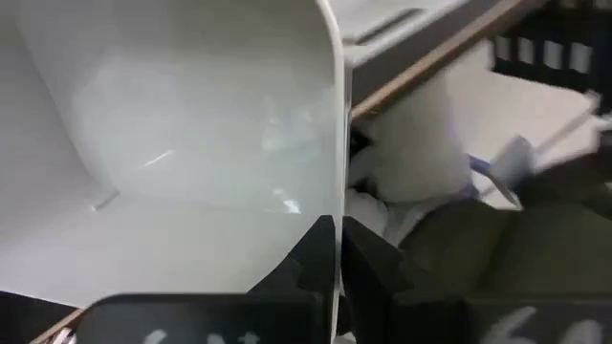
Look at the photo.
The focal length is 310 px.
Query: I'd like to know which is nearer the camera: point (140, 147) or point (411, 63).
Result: point (140, 147)
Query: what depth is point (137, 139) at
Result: 7.5 inches
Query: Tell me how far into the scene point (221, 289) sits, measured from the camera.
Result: 6.1 inches
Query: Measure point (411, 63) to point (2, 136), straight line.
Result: 12.9 inches
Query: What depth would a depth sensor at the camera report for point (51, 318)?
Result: 11.3 inches
